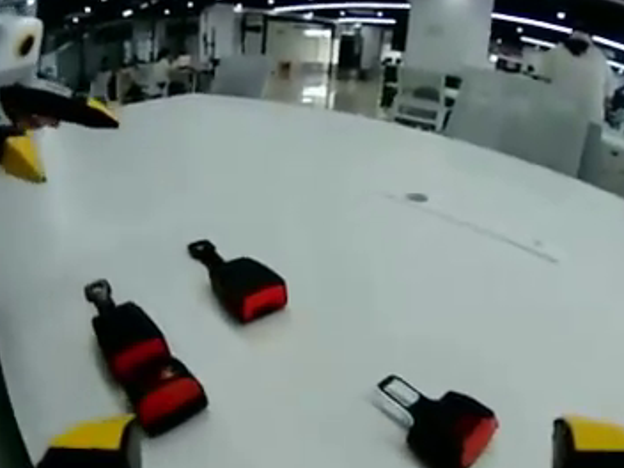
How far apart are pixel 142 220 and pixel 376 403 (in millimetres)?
398

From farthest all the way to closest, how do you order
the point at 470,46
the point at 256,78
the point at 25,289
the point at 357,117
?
the point at 470,46, the point at 256,78, the point at 357,117, the point at 25,289

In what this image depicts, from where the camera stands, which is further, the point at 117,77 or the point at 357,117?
the point at 117,77

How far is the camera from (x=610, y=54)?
3.97 meters

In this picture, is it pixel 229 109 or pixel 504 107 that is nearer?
pixel 504 107

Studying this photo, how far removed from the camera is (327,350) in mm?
291

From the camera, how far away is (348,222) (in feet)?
1.65

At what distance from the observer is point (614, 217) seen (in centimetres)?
63.2

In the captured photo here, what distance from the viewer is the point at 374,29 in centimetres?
575.4

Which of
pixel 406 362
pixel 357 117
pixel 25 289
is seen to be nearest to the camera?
pixel 406 362

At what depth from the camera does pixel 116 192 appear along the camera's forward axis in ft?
1.90

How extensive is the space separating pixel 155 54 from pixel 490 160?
6569mm

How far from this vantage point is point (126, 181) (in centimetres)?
62.3

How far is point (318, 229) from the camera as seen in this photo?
0.48 meters

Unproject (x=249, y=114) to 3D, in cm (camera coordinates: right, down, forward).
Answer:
(-22.3, -42.2, 125.8)

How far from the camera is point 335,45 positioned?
5938 mm

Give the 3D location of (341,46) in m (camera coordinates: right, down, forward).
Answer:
(0.480, -3.309, 5.998)

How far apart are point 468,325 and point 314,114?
110.4 cm

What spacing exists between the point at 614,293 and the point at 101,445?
0.54 m

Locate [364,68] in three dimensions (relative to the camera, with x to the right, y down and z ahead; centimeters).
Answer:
(85.4, -282.2, 585.6)

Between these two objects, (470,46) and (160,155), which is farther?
(470,46)

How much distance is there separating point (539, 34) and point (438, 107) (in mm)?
4211

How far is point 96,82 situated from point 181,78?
1.43m
